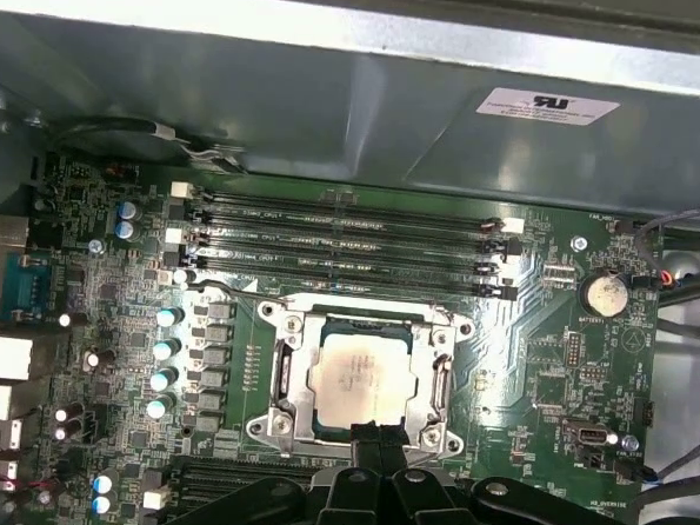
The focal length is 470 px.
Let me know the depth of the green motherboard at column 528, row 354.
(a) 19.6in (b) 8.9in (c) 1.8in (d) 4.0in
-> (b)
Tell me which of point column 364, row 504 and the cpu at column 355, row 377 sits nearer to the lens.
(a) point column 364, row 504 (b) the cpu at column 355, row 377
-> (a)
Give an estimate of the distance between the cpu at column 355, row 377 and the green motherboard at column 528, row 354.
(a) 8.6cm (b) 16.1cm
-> (a)
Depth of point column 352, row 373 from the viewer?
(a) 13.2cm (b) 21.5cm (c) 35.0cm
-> (b)
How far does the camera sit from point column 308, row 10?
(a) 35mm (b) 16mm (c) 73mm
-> (c)
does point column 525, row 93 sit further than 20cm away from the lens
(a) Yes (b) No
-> (b)
